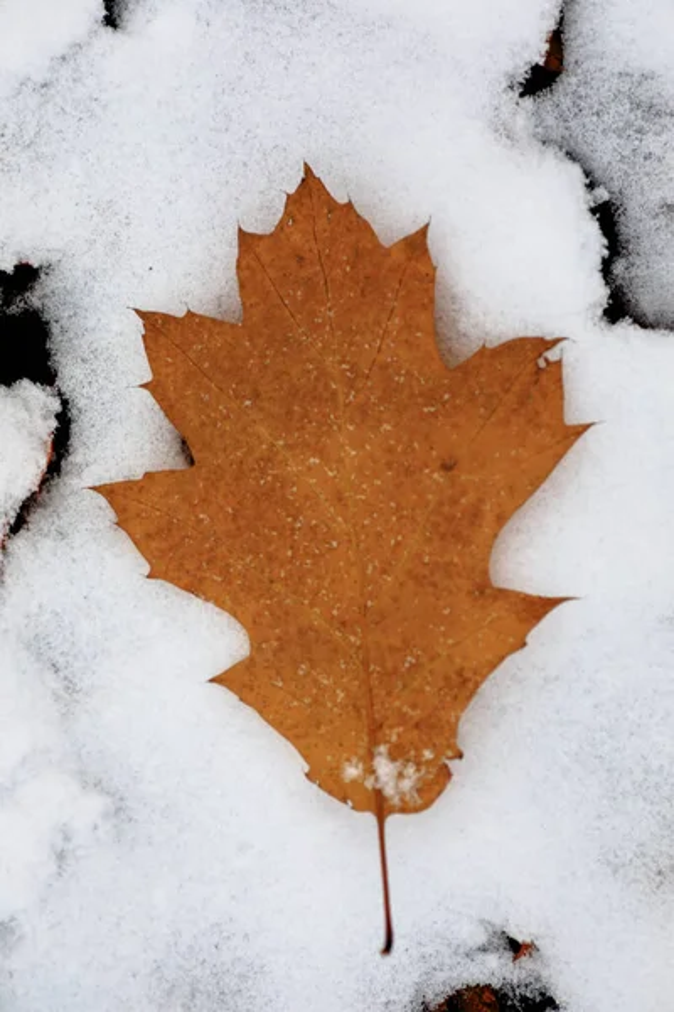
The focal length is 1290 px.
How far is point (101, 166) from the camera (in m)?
0.30
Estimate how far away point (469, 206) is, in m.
0.29
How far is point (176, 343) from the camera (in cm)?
27.3
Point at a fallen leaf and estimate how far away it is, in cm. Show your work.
Pixel: (347, 495)
Opposite edges: (307, 171), (388, 947)
Apparent span = √((388 − 307)² + (947 − 171)²) = 780 px
True span ≈ 16.3 cm
Distance from the camera = focal length × true span ÷ apparent span = 1290 × 16.3 ÷ 780 = 27.0 cm
